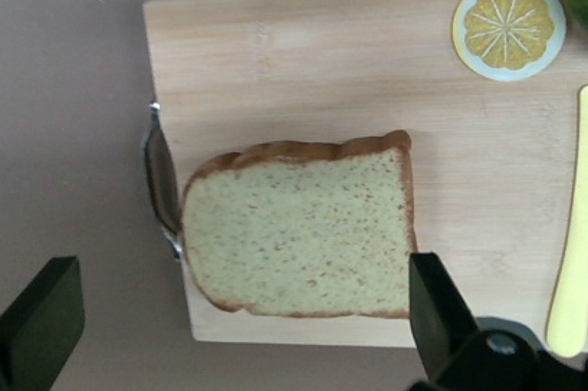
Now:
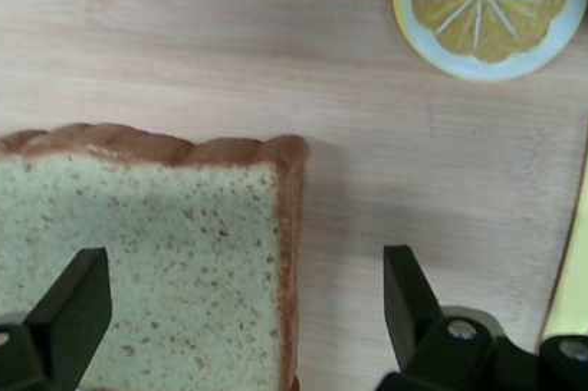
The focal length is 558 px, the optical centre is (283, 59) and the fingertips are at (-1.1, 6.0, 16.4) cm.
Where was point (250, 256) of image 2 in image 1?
[387, 207]
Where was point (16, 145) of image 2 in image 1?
[226, 164]
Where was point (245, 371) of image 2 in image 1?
[390, 281]
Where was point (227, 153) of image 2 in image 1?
[366, 146]
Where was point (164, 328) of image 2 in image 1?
[335, 263]
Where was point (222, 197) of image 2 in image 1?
[366, 174]
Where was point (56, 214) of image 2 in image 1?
[258, 203]
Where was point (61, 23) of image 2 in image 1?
[241, 82]
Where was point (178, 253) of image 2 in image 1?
[341, 214]
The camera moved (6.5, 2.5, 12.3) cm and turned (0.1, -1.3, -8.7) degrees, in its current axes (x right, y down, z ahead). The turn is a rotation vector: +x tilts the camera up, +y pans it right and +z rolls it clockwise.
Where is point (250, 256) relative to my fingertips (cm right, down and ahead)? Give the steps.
In image 1: (387, 207)
Lens distortion: small
Corrected for the turn = (387, 207) rotated by (-0.1, 1.3, 8.7) degrees = (376, 224)
Shift in x = 376 - 250 = 126 px
Pixels from centre = 376 - 283 = 93 px
Depth = (focal length · move right - pixels from centre · move ahead) / shift = (558 · 6.5 - 93 · 12.3) / 126 = (3627 - 1143.9) / 126 = 2483.1 / 126 = 19.7 cm
Right of the camera = (x - centre x) · depth / focal length = (250 - 283) · 19.7 / 558 = -1.2 cm
Down from the camera = (y - centre y) · depth / focal length = (256 - 59) · 19.7 / 558 = 7.0 cm
Offset = (right, down, depth) - fingertips = (-1.2, 7.0, 19.7) - (-1.1, 6.0, 16.4) = (-0.1, 1.0, 3.3) cm
Between the fingers? no
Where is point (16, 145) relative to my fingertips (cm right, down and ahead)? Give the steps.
In image 1: (226, 164)
Lens distortion: small
Corrected for the turn = (226, 164) rotated by (-0.1, 1.3, 8.7) degrees = (223, 156)
Shift in x = 223 - 16 = 207 px
Pixels from centre = 223 - 283 = -60 px
Depth = (focal length · move right - pixels from centre · move ahead) / shift = (558 · 6.5 - (-60) · 12.3) / 207 = (3627 - (-738)) / 207 = 4365 / 207 = 21.1 cm
Right of the camera = (x - centre x) · depth / focal length = (16 - 283) · 21.1 / 558 = -10.1 cm
Down from the camera = (y - centre y) · depth / focal length = (145 - 59) · 21.1 / 558 = 3.3 cm
Offset = (right, down, depth) - fingertips = (-10.1, 3.3, 21.1) - (-1.1, 6.0, 16.4) = (-9.0, -2.7, 4.7) cm
Between the fingers? no
